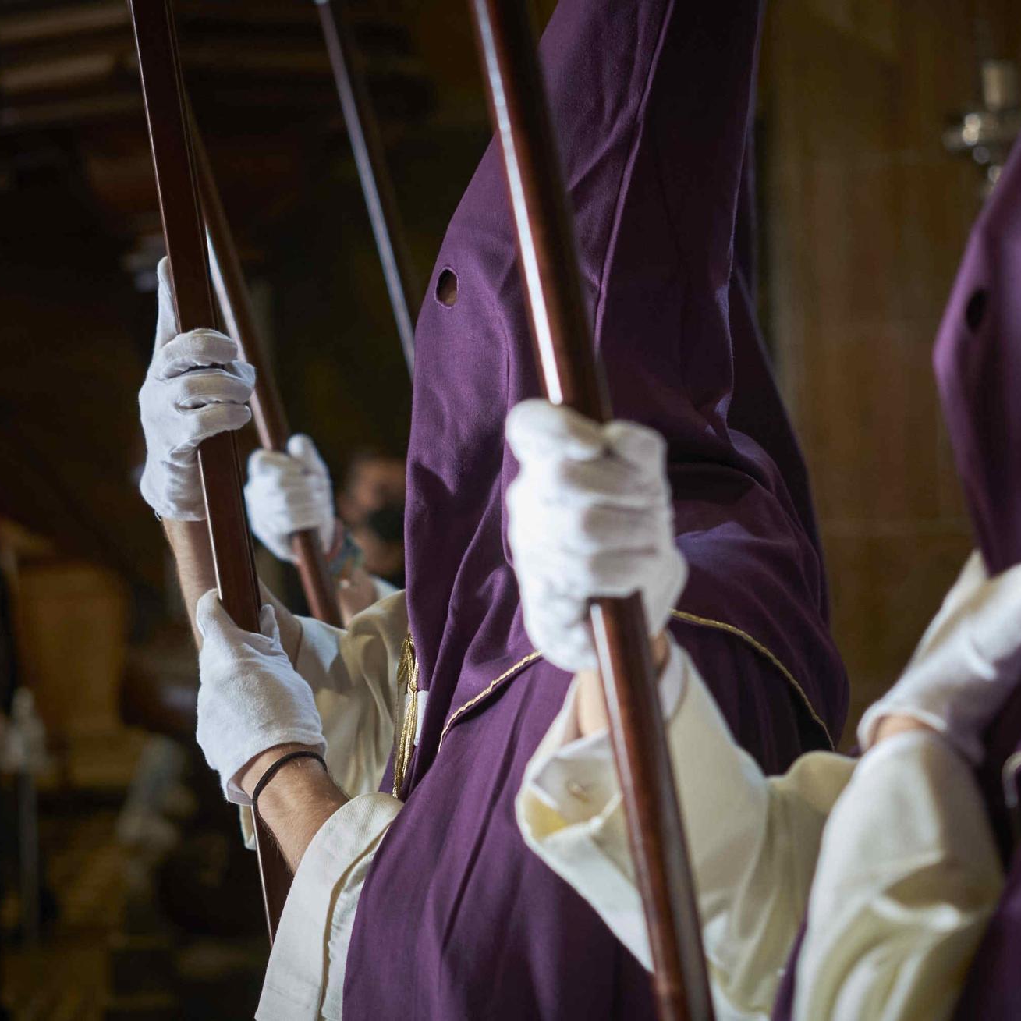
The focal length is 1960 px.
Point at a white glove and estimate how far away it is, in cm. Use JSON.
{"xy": [586, 525], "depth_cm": 105.3}
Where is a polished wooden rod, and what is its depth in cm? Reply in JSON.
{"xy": [263, 369], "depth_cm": 172.2}
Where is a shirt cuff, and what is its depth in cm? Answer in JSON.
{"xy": [590, 754], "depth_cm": 112.9}
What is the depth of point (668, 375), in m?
1.318
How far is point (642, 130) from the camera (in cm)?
130.0
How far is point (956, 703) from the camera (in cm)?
109.2
